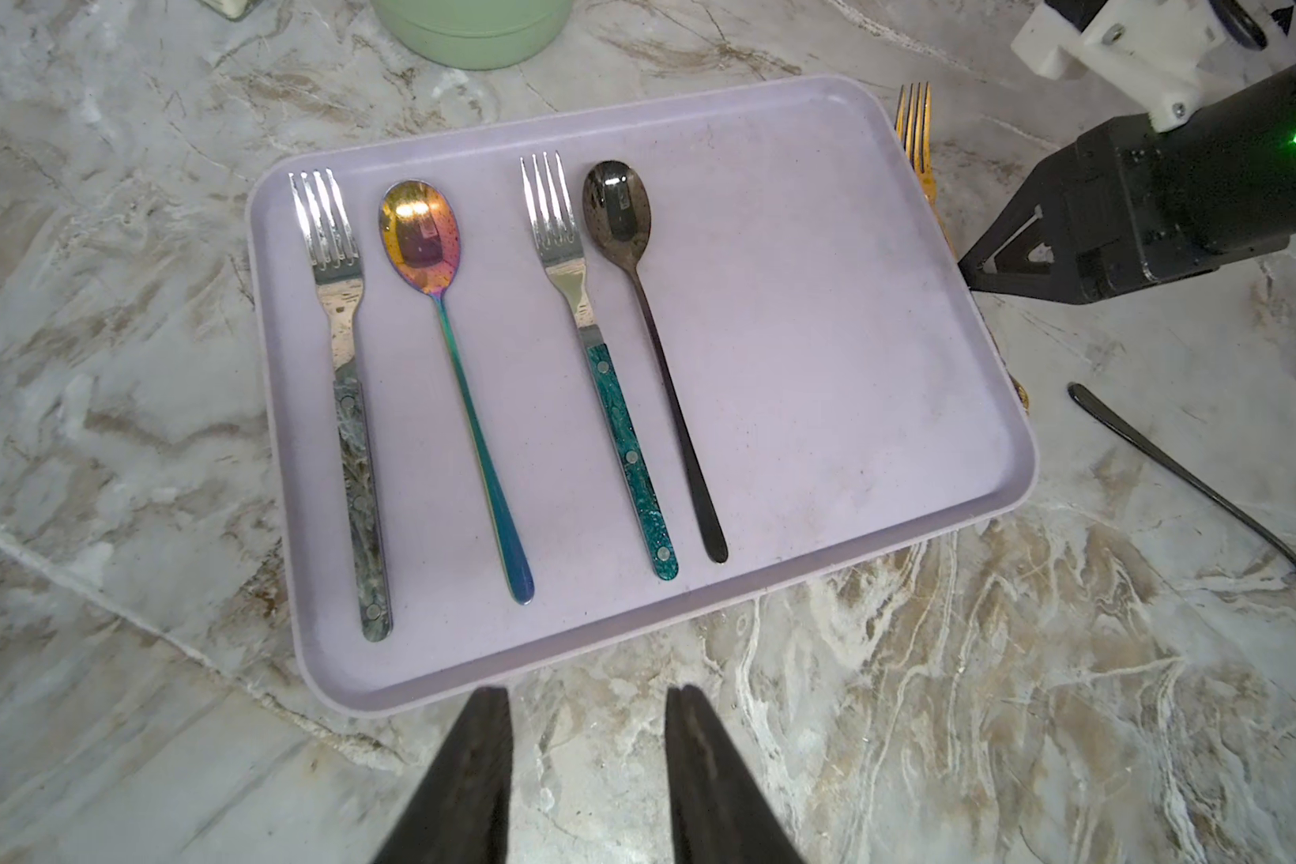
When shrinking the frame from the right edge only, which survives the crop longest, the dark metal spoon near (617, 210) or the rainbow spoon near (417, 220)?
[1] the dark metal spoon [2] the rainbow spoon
2
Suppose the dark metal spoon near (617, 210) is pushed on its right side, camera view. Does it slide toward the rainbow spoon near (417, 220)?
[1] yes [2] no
1
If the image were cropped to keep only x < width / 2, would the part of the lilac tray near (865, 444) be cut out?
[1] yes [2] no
1
